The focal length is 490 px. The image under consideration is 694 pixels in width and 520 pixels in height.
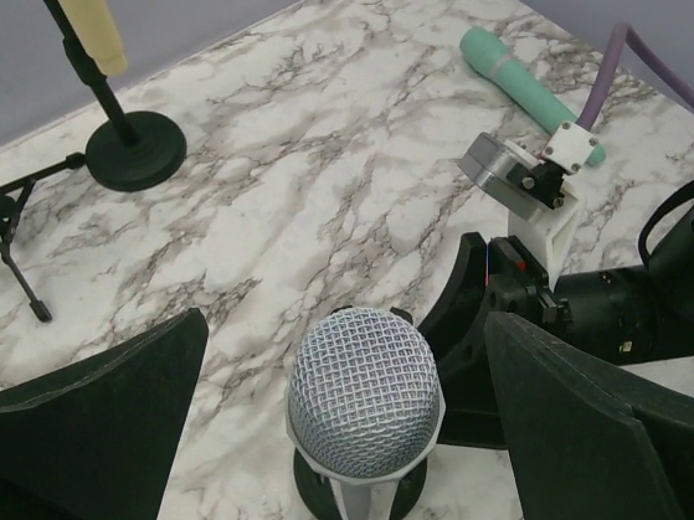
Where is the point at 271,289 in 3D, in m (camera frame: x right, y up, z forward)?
(-0.075, -0.029, 0.486)

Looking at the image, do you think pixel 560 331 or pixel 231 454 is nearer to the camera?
pixel 560 331

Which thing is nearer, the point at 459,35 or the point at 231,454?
the point at 231,454

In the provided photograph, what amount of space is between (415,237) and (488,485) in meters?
0.246

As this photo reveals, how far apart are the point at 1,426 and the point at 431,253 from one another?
455 millimetres

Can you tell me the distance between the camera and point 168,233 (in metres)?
0.518

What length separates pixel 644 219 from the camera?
0.519 meters

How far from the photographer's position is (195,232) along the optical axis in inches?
20.40

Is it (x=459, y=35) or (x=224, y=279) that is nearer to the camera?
(x=224, y=279)

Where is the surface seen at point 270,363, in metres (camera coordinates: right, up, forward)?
(-0.071, -0.095, 0.450)

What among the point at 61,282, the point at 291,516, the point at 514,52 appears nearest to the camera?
the point at 291,516

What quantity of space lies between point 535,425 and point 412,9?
0.712 metres

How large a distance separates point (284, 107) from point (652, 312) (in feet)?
1.571

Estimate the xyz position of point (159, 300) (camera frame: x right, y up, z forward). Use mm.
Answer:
(-183, -40, 482)

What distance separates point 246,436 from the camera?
419 millimetres

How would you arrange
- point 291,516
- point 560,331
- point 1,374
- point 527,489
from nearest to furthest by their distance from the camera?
point 527,489 → point 560,331 → point 291,516 → point 1,374

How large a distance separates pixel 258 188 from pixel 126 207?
144mm

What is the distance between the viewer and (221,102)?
1.998ft

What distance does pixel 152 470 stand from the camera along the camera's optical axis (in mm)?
113

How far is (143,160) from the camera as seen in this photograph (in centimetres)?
54.5

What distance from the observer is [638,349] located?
9.87 inches

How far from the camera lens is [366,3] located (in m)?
0.701

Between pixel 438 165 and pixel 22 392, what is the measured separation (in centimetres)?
51.5
